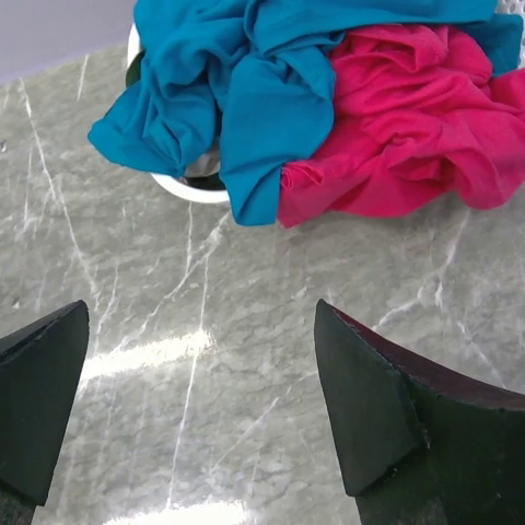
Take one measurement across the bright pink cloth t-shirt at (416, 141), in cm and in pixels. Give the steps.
Real span ~ 13.8 cm
Edges: (406, 25), (422, 205)
Apparent span = sqrt((422 - 406)**2 + (205 - 25)**2) = 181 px
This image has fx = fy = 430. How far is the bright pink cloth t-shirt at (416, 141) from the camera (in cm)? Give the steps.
Depth = focal length * real span / apparent span = 430 * 13.8 / 181 = 32.8 cm
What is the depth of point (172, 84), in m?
0.327
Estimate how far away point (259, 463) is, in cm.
38.6
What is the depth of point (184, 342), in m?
0.424
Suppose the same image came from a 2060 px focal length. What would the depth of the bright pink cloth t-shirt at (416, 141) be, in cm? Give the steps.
Depth = focal length * real span / apparent span = 2060 * 13.8 / 181 = 157.1 cm
